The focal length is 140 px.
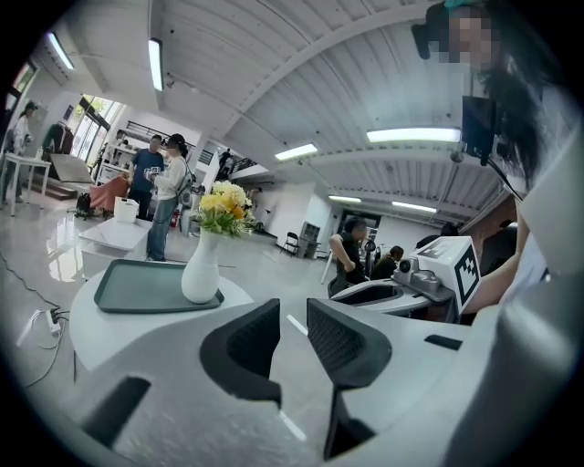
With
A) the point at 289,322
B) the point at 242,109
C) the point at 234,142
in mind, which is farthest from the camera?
the point at 234,142

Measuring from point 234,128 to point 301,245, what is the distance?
4126 millimetres

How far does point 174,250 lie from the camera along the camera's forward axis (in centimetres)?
180.4

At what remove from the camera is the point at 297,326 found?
1445 millimetres

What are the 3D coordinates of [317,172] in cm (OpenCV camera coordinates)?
(74.0, -178.4, 388.6)

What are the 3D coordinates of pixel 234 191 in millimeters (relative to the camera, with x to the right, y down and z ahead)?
(-140, -99, 314)

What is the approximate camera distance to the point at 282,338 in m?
1.20

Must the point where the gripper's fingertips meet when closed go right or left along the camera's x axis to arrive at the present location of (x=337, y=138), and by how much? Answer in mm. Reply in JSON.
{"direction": "right", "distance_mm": 882}

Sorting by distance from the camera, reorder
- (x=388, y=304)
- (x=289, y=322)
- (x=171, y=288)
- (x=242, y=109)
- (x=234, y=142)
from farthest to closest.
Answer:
(x=234, y=142), (x=242, y=109), (x=289, y=322), (x=171, y=288), (x=388, y=304)

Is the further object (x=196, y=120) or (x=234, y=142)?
(x=234, y=142)

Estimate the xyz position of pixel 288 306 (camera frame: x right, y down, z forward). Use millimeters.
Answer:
(-48, 1019, 1741)

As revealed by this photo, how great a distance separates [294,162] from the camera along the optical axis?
12.748 ft

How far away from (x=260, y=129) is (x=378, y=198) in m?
3.83

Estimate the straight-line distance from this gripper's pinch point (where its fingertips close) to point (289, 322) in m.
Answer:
1.73

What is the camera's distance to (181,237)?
2418 mm

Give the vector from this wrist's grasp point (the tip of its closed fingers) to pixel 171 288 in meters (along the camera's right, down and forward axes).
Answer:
(-0.360, 0.111, 0.196)

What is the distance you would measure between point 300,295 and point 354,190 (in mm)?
3933

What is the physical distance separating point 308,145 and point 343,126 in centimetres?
71.4

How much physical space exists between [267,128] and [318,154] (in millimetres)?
1386

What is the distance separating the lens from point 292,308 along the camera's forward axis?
5.674ft

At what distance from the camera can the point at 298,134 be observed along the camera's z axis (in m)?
2.61

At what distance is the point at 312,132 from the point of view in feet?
7.98

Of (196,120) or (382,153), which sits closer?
(382,153)

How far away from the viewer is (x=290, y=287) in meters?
2.34

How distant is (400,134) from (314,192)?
3533mm

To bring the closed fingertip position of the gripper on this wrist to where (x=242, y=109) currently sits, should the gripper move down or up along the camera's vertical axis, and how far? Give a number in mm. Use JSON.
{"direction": "up", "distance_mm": 2386}

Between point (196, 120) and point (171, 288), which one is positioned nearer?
point (171, 288)
